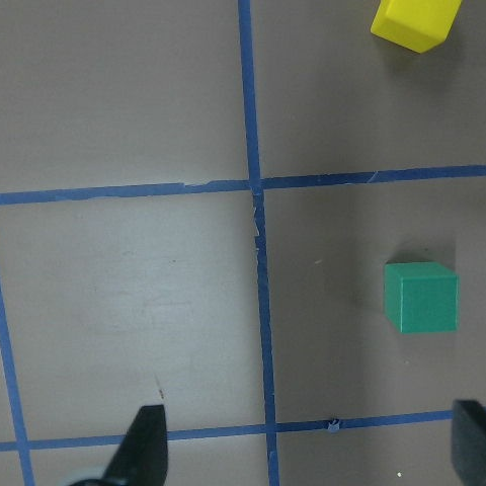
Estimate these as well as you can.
Input: Say whether the arm needs to shift left or right to align with the green block at (422, 289).
Output: Right
Input: is the gripper right of the yellow block at (415, 24)
Return a boolean.
Output: False
Input: Forward distance along the gripper's pointing direction, fingertips to the yellow block at (415, 24)?
Output: 211 millimetres
